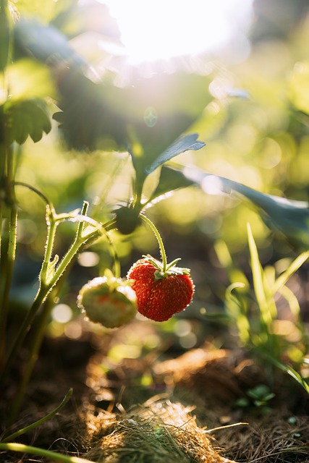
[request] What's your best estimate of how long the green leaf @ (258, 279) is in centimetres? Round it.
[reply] 6 cm
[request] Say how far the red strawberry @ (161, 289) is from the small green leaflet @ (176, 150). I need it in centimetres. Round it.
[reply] 6 cm
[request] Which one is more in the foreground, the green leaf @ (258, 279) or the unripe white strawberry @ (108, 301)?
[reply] the unripe white strawberry
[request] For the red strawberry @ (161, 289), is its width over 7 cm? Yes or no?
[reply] no
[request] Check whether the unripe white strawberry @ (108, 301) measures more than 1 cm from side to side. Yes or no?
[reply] yes
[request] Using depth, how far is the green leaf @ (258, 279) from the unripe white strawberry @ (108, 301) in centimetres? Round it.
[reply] 10 cm
